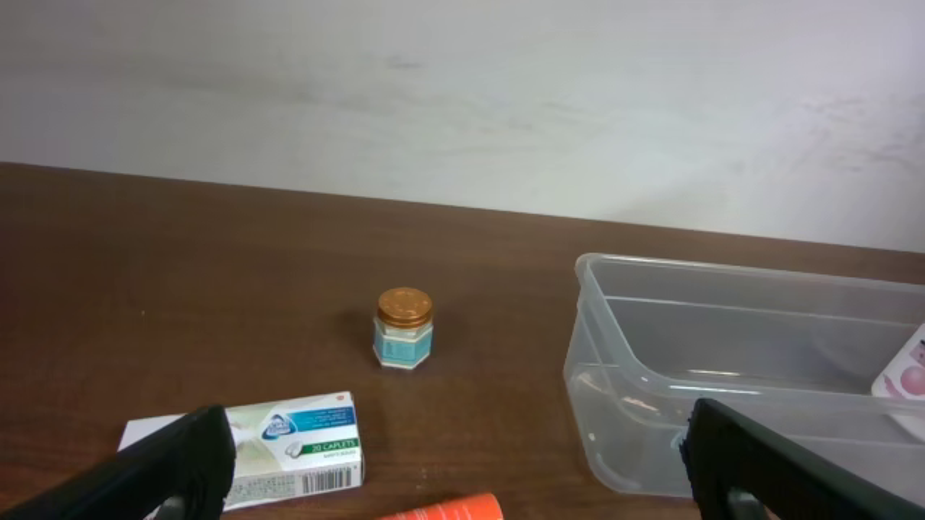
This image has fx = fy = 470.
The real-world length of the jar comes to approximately 0.059m.
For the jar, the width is 0.041m.
